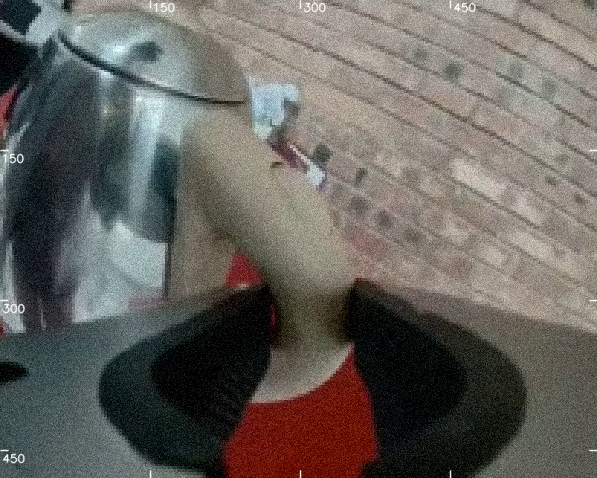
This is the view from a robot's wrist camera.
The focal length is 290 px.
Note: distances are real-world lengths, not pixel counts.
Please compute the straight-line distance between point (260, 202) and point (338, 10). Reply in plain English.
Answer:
Roughly 62.3 centimetres.
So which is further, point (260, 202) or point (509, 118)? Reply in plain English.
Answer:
Point (509, 118) is further away.
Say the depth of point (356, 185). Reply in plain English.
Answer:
60.3 centimetres from the camera.
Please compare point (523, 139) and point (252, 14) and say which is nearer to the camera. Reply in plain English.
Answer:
The nearer one is point (523, 139).
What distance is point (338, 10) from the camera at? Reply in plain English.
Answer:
Around 49.1 centimetres.
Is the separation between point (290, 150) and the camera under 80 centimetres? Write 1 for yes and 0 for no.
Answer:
1
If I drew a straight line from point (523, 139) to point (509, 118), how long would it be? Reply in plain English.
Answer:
Roughly 5.0 centimetres.
